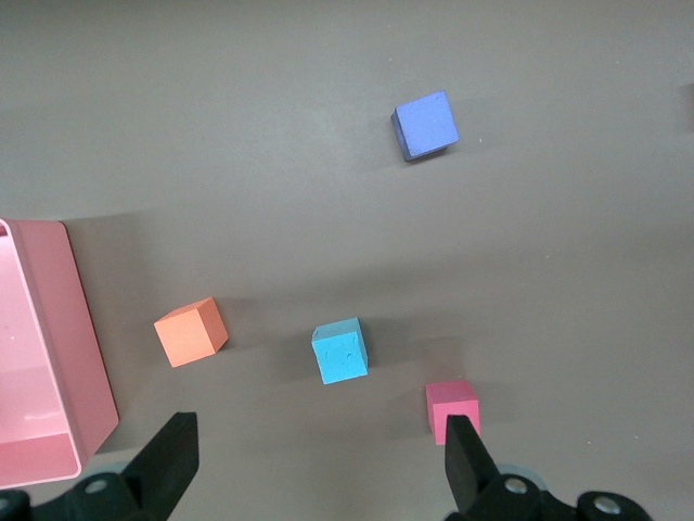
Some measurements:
From the viewpoint of this photo, the pink cube at (449,398) is 54.3 centimeters away.
The Euclidean distance from the gripper fingertips to the orange cube at (191,333) is 40.3 centimeters.
Measured from the fingertips, the sky-blue block at (338,341) is 35.4 centimeters away.
The lateral correction needed for the pink cube at (449,398) is to the right.
